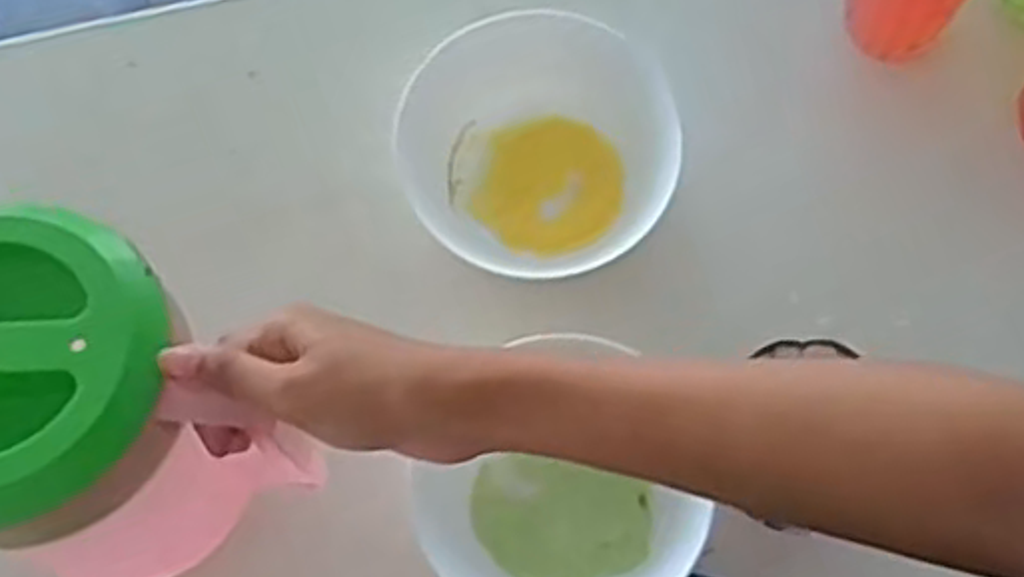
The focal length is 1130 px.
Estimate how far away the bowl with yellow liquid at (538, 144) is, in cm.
60.9
